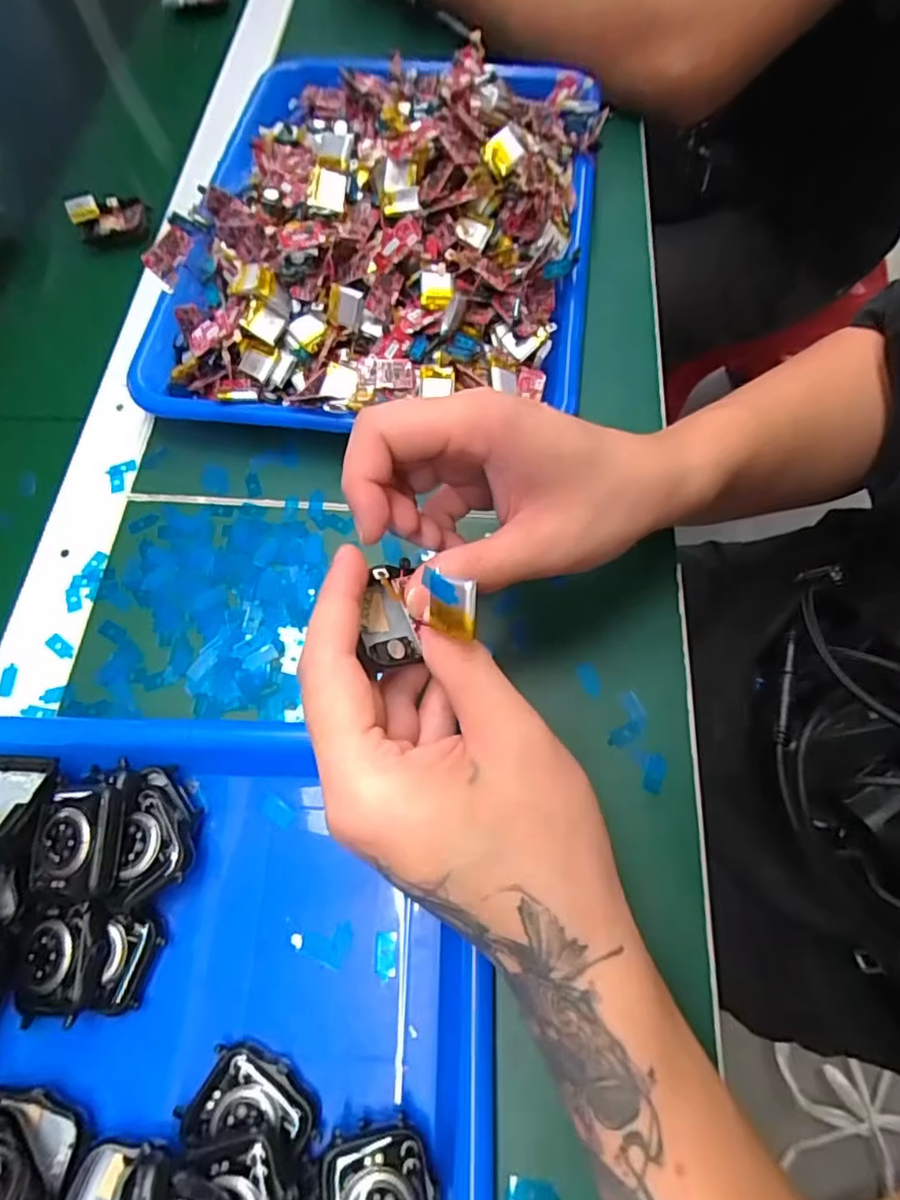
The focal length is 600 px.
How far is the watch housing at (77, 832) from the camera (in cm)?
24.3
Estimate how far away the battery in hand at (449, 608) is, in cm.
19.8
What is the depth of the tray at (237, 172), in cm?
36.8
